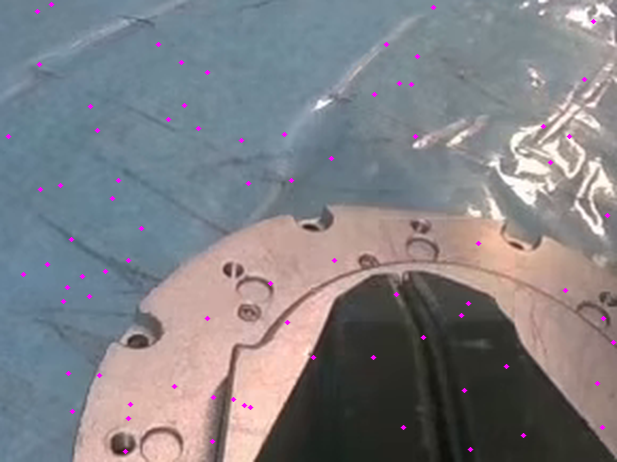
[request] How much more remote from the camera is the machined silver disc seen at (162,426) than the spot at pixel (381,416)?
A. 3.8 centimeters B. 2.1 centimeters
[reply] A
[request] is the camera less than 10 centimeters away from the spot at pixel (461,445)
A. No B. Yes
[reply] B
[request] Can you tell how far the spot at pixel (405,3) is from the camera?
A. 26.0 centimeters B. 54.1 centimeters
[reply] A
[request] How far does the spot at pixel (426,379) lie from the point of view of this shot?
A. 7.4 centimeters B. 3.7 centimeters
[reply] A
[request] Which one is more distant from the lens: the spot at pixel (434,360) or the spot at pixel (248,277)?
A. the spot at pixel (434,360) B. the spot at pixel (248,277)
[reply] B
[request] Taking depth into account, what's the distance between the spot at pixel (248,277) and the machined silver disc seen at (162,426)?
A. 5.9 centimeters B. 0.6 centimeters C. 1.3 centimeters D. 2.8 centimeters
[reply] D
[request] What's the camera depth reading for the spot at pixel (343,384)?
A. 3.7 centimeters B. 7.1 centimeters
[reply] B
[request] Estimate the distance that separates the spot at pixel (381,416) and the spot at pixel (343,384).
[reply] 0.5 centimeters
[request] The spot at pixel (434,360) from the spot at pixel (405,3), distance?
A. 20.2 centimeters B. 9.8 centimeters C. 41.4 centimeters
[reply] A
